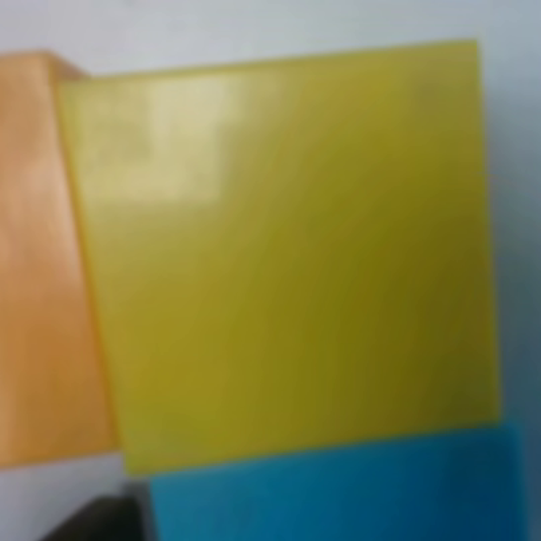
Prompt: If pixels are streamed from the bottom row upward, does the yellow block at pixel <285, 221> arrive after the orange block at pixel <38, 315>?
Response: yes

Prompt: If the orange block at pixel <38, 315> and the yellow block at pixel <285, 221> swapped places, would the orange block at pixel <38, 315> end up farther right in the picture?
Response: yes

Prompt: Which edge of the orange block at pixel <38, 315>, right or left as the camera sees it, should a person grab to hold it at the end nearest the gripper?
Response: right

